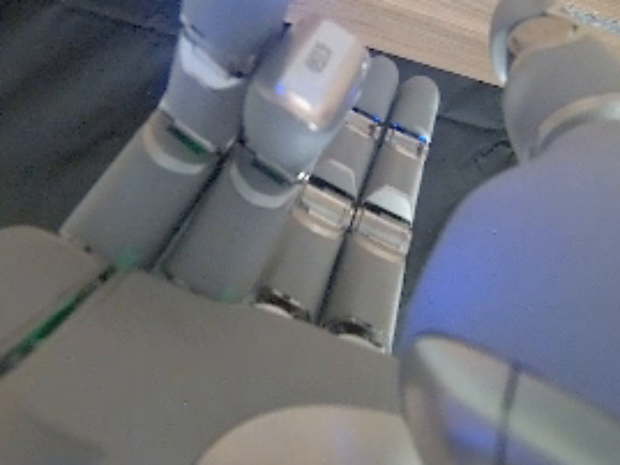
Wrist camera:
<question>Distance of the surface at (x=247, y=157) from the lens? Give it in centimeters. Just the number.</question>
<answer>10.1</answer>
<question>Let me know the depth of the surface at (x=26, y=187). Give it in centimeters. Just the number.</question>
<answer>64.0</answer>
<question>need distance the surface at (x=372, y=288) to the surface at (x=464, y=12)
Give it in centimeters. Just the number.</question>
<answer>39.0</answer>
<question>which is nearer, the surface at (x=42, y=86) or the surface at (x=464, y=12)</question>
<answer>surface at (x=464, y=12)</answer>
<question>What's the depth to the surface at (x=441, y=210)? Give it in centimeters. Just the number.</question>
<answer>69.2</answer>
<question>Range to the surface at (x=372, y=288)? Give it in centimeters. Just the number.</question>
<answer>12.2</answer>
